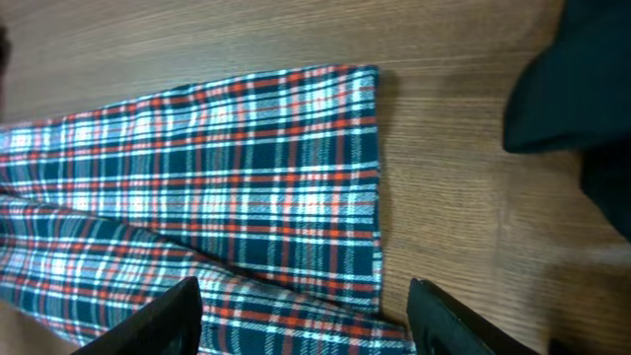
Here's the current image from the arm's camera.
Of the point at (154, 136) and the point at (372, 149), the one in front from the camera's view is the point at (372, 149).
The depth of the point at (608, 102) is 4.5 inches.
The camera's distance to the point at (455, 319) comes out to 2.7 inches.
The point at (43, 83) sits 15.3 inches from the camera.
